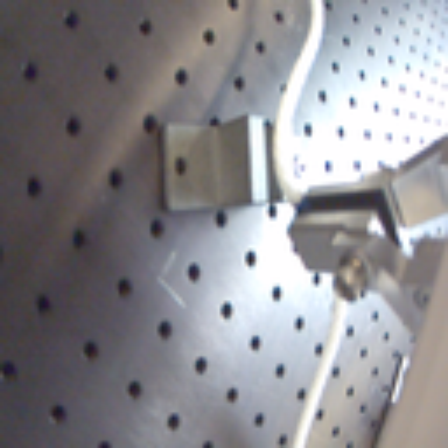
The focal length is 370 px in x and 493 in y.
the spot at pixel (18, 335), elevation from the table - 0.0 cm
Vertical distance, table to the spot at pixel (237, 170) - 1.8 cm
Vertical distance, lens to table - 14.8 cm
